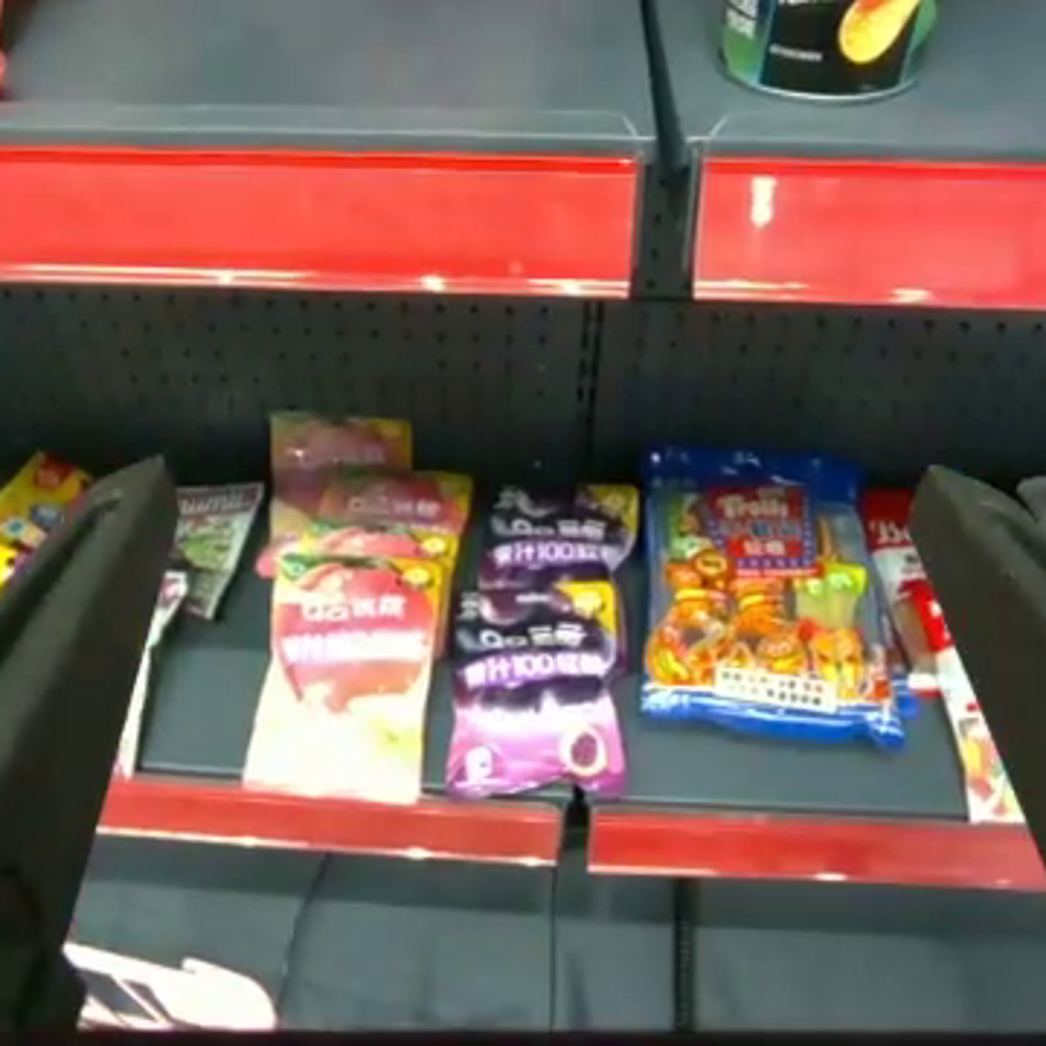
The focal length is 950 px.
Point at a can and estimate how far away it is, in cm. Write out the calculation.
Pixel: (806, 47)
Edges: (722, 50), (916, 50)
Size in the image = 916 - 722 = 194 px
Real size ≈ 5.9 cm
Distance from the camera = focal length * real size / size in the image = 950 * 5.9 / 194 = 28.9 cm
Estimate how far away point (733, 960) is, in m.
0.911
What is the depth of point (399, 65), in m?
0.317
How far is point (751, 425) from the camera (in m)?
0.724
